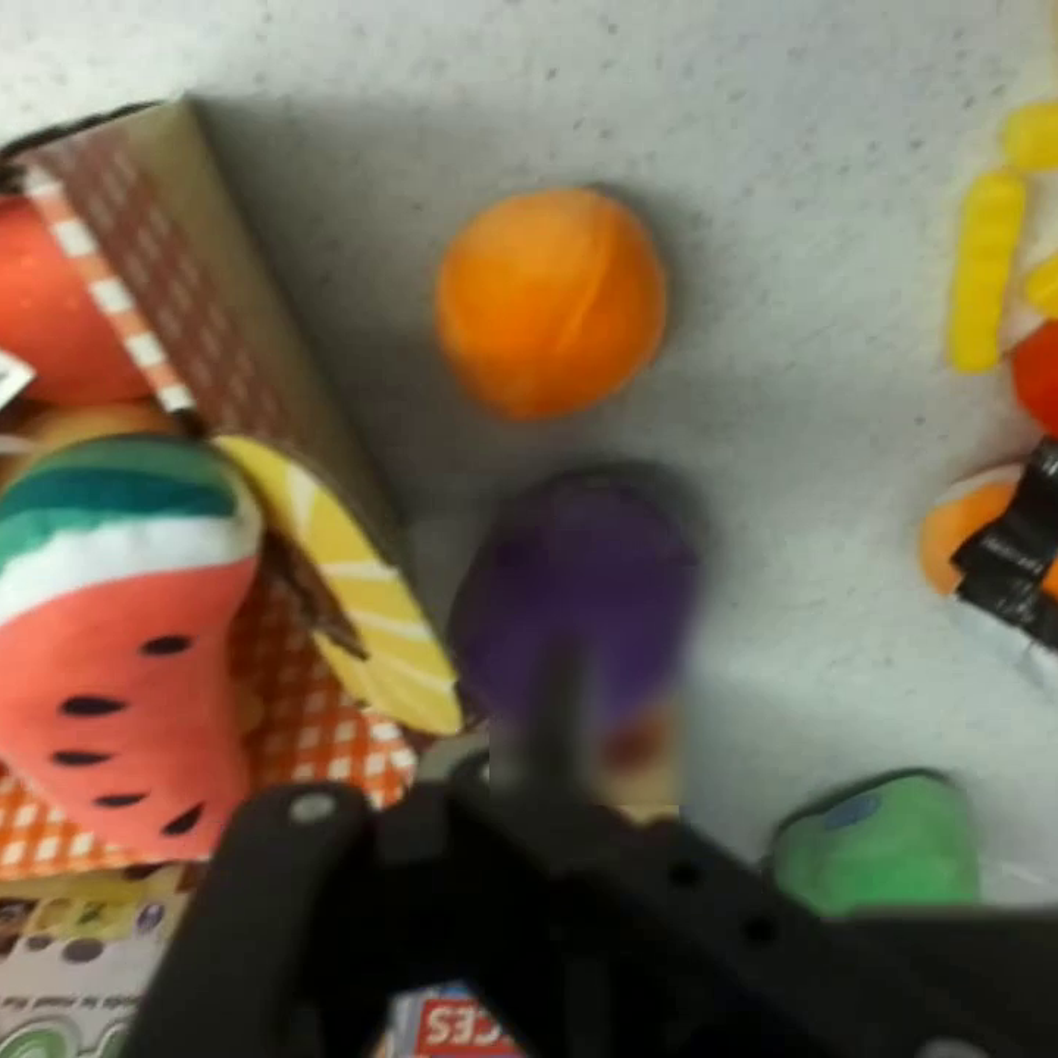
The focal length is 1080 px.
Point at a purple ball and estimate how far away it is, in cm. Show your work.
Location: (585, 567)
Edges: (463, 584), (692, 611)
Size in pixels = sqrt((692 - 463)^2 + (611 - 584)^2) = 231 px
Physical size ≈ 6.5 cm
Distance = focal length * physical size / size in pixels = 1080 * 6.5 / 231 = 30.4 cm
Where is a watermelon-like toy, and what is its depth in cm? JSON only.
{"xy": [109, 567], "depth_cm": 18.2}
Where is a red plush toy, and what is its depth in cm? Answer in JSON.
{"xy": [16, 296], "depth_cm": 21.8}
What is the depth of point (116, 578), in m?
0.183
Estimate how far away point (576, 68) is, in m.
0.248
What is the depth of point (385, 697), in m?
0.228
